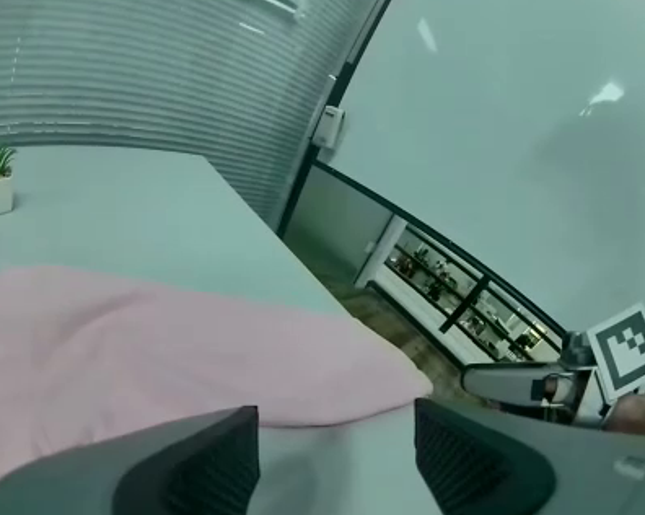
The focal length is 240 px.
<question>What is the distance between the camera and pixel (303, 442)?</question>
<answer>around 13.8 centimetres</answer>
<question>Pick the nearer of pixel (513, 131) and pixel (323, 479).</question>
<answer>pixel (323, 479)</answer>
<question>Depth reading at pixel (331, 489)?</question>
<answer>around 11.4 centimetres</answer>
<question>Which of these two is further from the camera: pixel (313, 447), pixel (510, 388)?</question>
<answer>pixel (510, 388)</answer>
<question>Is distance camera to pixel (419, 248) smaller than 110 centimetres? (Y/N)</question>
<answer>N</answer>
